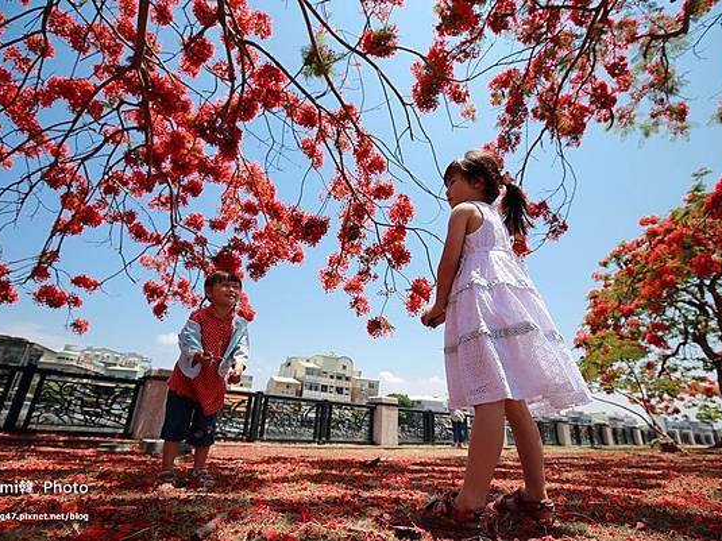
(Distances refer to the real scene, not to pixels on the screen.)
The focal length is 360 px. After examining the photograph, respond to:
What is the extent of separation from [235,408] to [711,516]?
8.99 meters

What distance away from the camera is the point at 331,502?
6.56 ft

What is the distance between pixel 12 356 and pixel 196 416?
695 inches

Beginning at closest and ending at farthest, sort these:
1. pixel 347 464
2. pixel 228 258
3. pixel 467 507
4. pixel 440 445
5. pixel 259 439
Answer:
pixel 467 507 < pixel 347 464 < pixel 228 258 < pixel 259 439 < pixel 440 445

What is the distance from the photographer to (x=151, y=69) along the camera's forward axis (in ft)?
15.8

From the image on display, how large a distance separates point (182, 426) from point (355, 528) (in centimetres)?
160

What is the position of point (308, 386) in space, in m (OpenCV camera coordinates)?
(-8.61, 19.06, 58.61)

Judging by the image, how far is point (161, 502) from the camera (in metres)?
1.82

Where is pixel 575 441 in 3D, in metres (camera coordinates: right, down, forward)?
(10.44, 8.34, 17.33)

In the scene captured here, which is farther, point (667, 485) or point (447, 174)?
point (667, 485)

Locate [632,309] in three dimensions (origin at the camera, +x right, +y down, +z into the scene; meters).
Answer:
(9.50, 1.37, 12.48)

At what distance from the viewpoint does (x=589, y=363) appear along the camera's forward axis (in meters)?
12.7

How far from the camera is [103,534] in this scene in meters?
1.32

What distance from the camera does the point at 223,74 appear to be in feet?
17.6

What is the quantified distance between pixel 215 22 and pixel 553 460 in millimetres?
8345

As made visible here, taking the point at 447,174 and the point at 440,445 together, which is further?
the point at 440,445

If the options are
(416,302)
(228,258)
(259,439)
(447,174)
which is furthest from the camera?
(259,439)

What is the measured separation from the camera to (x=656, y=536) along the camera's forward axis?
1.63 m

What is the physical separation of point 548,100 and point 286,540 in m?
6.18

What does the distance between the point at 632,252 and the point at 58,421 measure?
58.1 ft

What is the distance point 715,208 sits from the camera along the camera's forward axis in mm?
6322

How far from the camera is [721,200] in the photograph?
5932 mm

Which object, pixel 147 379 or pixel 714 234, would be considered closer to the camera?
pixel 147 379
